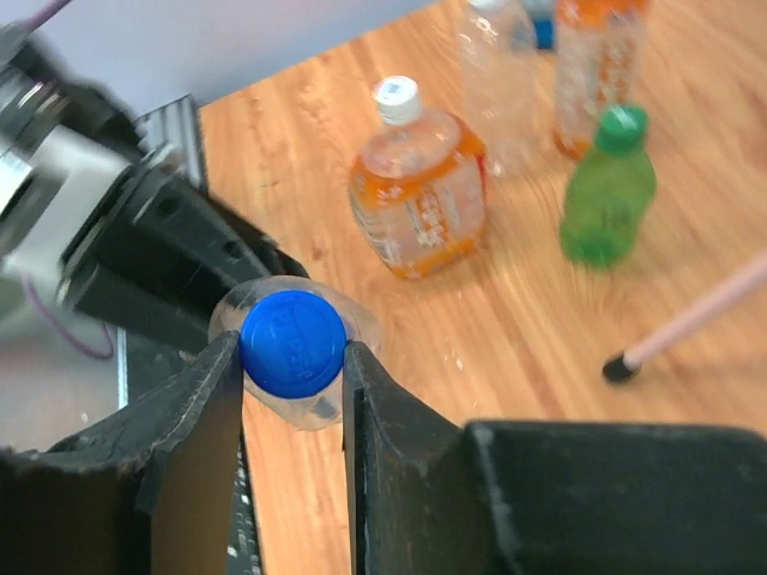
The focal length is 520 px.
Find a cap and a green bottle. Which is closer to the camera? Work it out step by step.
Cap: at (291, 328), depth ≈ 13.4 cm
Green bottle: at (613, 182), depth ≈ 37.0 cm
Depths: 13.4 < 37.0
Closer to the camera: cap
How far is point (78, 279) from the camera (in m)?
0.20
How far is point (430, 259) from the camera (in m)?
0.48
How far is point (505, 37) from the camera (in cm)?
41.0
